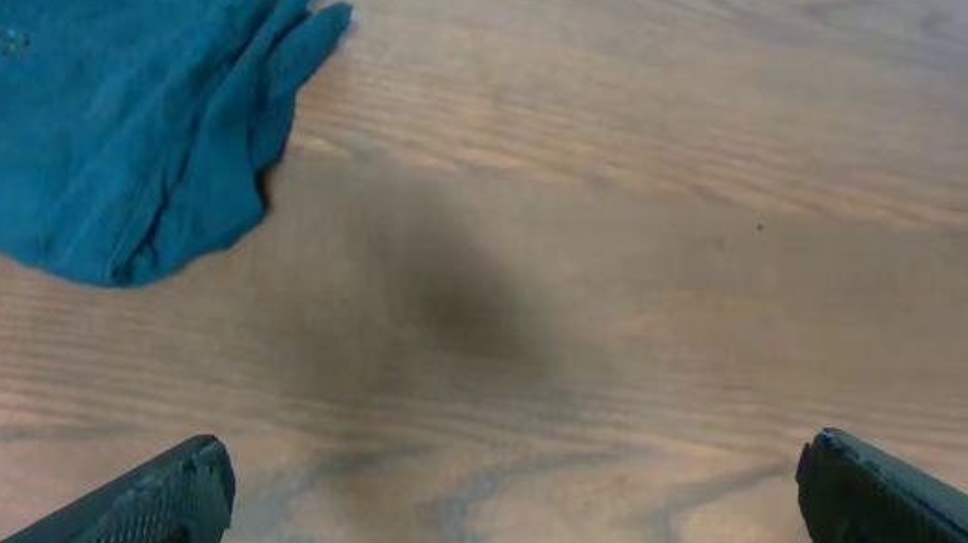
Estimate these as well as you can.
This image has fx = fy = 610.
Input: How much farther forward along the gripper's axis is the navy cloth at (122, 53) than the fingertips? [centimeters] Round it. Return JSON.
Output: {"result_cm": 31}
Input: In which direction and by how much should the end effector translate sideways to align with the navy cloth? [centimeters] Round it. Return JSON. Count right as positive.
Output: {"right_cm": -24}
